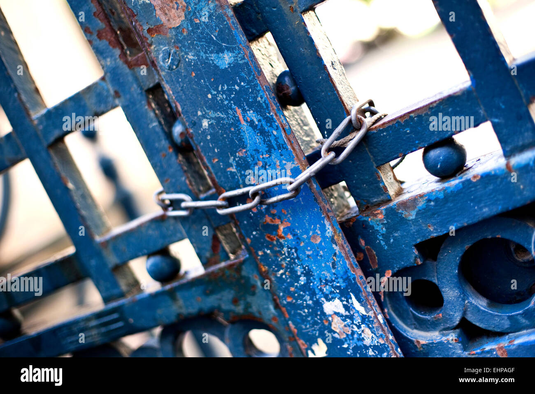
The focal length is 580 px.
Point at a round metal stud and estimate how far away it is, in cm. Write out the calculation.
Location: (444, 158)
Opposite edges: (424, 164), (466, 152)
Apparent size = √((466 − 424)² + (164 − 152)²) = 44 px
Physical size ≈ 3.7 cm
Distance = focal length × physical size ÷ apparent size = 580 × 3.7 ÷ 44 = 48.8 cm
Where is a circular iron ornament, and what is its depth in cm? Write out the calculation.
Location: (244, 341)
Opposite edges: (224, 333), (287, 349)
Apparent size = √((287 − 224)² + (349 − 333)²) = 65 px
Physical size ≈ 6.6 cm
Distance = focal length × physical size ÷ apparent size = 580 × 6.6 ÷ 65 = 58.9 cm
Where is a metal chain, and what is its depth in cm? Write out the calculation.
Location: (292, 183)
Opposite edges: (168, 215), (385, 114)
Apparent size = √((385 − 168)² + (215 − 114)²) = 239 px
Physical size ≈ 20.2 cm
Distance = focal length × physical size ÷ apparent size = 580 × 20.2 ÷ 239 = 49.0 cm
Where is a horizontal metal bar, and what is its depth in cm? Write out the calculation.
Location: (411, 129)
Opposite edges: (316, 176), (475, 97)
Apparent size = √((475 − 316)² + (176 − 97)²) = 178 px
Physical size ≈ 15.0 cm
Distance = focal length × physical size ÷ apparent size = 580 × 15.0 ÷ 178 = 48.9 cm
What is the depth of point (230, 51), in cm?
49.7
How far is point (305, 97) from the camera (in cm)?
51.6
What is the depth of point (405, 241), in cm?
51.4
